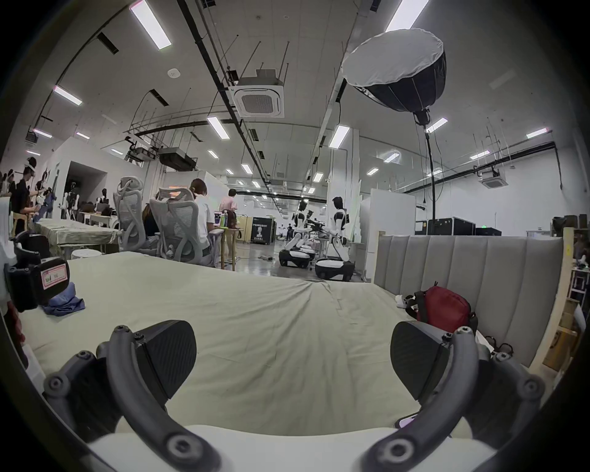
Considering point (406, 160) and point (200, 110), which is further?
point (406, 160)

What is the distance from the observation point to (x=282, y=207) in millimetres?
8038

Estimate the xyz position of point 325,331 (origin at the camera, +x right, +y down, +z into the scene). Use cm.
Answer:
(9.5, 29.7, 48.9)

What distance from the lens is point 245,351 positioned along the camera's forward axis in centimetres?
34.9

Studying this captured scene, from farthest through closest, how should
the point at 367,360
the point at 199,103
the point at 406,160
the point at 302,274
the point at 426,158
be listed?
the point at 406,160
the point at 426,158
the point at 199,103
the point at 302,274
the point at 367,360

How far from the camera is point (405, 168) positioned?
6.71 meters

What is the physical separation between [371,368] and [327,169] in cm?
737.7

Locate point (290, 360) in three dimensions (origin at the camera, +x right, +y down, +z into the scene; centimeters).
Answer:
(-1.1, 28.8, 34.1)

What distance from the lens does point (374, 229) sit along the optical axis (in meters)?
3.02

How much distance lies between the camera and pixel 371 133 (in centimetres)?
572.8

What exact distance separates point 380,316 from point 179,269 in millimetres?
1111

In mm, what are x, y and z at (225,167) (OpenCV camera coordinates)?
(-3439, -3431, 7818)

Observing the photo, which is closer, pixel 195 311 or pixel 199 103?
pixel 195 311

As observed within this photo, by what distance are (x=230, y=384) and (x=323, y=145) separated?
7525 millimetres

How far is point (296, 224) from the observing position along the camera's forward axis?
12.917 ft

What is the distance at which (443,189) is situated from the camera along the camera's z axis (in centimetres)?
527.1

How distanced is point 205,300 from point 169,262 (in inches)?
27.12

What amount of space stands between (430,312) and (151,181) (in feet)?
28.89

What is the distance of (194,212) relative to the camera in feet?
3.85

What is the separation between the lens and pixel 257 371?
0.29 metres

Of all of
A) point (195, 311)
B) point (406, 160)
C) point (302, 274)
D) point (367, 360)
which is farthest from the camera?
point (406, 160)

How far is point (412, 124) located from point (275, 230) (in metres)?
7.12
